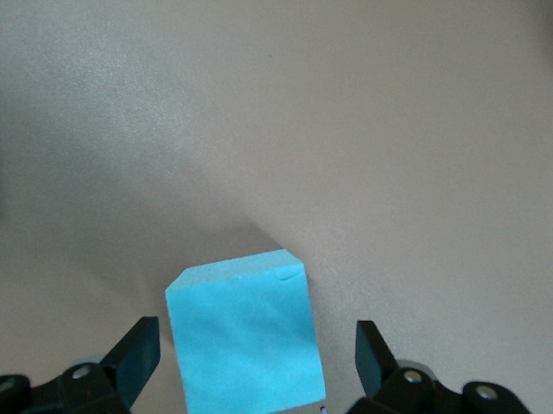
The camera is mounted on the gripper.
What move do the gripper fingers need, in their own frame, to reach the light blue block @ [246, 331]?
3 millimeters left, 14 millimeters up, 25 millimeters back.

